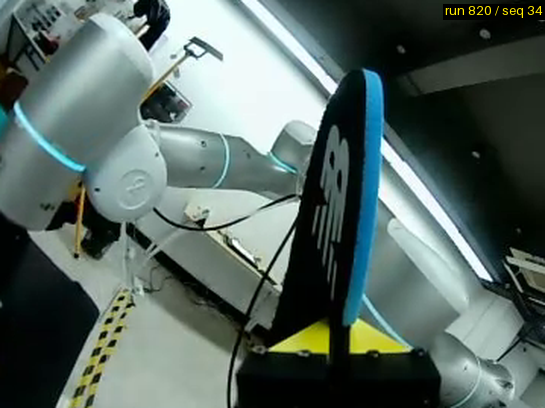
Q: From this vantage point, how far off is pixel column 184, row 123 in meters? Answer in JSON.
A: {"estimate_m": 2.95}
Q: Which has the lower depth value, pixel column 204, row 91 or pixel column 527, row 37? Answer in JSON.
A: {"estimate": "pixel column 527, row 37"}
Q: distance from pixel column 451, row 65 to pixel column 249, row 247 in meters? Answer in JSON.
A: {"estimate_m": 2.47}
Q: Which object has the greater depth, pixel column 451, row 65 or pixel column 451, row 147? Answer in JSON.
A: {"estimate": "pixel column 451, row 147"}
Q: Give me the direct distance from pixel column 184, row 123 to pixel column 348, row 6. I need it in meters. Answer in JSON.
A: {"estimate_m": 2.01}
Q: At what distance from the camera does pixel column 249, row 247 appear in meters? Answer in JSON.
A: {"estimate_m": 3.15}
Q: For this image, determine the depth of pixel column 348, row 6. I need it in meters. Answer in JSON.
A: {"estimate_m": 2.76}
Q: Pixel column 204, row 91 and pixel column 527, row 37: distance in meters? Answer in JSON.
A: {"estimate_m": 2.74}
